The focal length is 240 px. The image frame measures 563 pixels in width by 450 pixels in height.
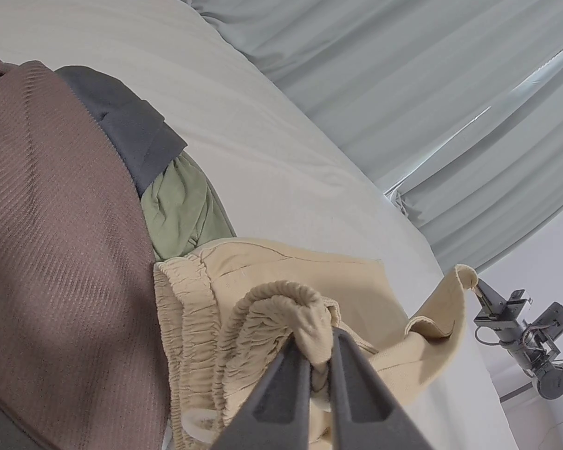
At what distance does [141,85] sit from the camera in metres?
0.276

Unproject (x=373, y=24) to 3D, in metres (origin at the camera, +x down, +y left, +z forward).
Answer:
(-0.837, -0.362, 0.758)

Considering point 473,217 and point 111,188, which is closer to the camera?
point 111,188

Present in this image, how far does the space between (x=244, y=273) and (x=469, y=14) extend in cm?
134.0

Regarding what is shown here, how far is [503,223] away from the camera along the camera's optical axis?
1.380 meters

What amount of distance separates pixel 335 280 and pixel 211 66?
567 millimetres

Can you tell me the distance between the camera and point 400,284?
1.868 feet

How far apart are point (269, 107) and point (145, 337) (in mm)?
675

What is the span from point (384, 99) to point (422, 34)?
0.347 meters

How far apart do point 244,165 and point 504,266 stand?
7.754 ft

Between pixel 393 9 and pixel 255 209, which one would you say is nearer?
pixel 255 209

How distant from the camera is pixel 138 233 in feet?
0.524

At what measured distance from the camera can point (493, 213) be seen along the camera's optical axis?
52.90 inches

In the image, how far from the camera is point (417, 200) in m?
1.318

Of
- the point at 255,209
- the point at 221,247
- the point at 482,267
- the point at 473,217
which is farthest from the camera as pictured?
the point at 482,267

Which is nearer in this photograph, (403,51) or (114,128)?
(114,128)

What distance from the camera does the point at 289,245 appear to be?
1.020ft

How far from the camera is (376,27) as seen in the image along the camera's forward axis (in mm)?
759

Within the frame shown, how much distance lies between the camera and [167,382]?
0.134m

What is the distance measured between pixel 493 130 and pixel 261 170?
1407mm

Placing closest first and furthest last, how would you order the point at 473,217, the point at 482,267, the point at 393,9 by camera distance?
1. the point at 393,9
2. the point at 473,217
3. the point at 482,267

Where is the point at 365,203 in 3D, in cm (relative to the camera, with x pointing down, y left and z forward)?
(-7.5, -29.3, 81.4)

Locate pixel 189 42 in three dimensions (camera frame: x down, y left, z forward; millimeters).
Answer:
(-456, 250, 503)
